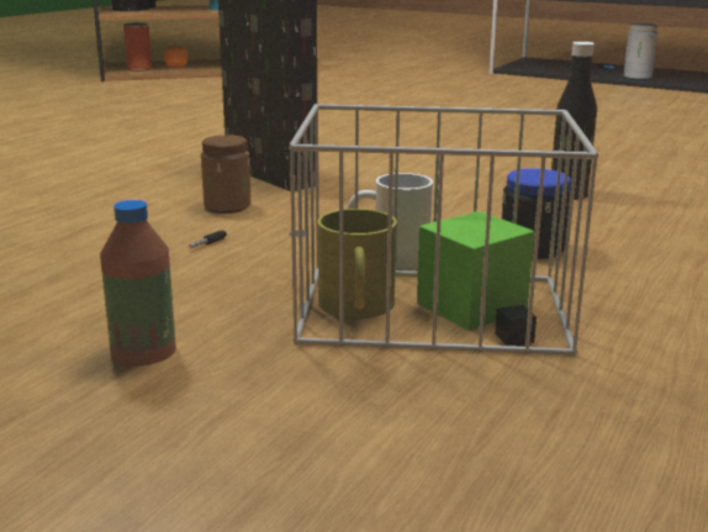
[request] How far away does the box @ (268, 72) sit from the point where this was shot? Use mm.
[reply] The camera is 1300mm from the box @ (268, 72).
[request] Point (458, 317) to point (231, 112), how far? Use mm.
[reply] I'd say 673mm.
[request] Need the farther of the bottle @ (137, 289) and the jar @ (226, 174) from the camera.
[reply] The jar sits farther back.
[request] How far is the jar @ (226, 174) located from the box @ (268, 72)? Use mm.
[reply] Roughly 198mm.
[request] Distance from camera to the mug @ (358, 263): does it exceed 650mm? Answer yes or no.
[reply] Yes.
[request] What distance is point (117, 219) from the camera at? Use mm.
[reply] It's 779mm away.
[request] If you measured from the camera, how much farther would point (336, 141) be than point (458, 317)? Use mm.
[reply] Roughly 743mm farther from the camera.
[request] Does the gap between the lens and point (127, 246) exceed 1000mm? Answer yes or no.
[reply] No.
